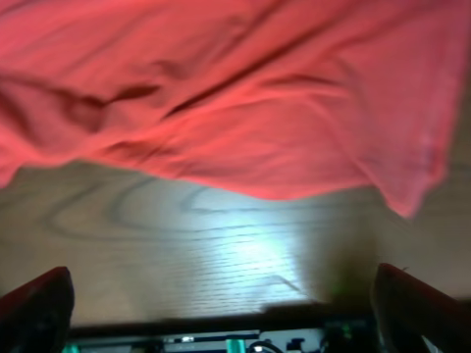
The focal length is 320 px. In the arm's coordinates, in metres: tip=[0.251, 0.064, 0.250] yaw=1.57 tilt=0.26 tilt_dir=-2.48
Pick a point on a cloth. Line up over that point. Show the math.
Cloth: at (280, 99)
Where the gripper would land: (259, 154)
Offset right in the image ≈ 0.019 m
Offset up in the image ≈ 0.058 m
Image right, in the arm's axes = (cos(yaw), sin(yaw)) = (cos(1.57), sin(1.57)) = (0.001, 1.000)
Image up, in the arm's axes = (-sin(yaw), cos(yaw)) = (-1.000, 0.001)
Move = offset right * image right + offset up * image up = 0.019 * (0.001, 1.000) + 0.058 * (-1.000, 0.001) = (-0.058, 0.019) m
Goal = tip + move = (0.251, 0.064) + (-0.058, 0.019) = (0.193, 0.083) m
Distance to move = sqrt((-0.058)^2 + 0.019^2) = 0.061 m
Lined up before moving (within 0.02 m)? 0.061 >= 0.02, so no
